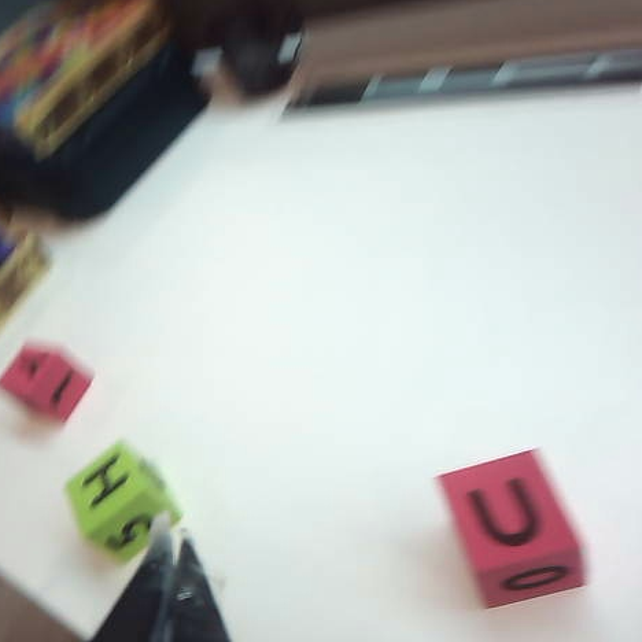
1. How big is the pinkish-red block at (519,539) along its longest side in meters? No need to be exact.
0.07 metres
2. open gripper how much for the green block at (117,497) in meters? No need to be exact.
0.06 metres
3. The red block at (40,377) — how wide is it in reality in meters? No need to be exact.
0.06 metres
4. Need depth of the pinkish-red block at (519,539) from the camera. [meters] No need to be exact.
0.28 metres
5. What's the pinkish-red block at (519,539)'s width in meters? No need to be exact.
0.05 metres
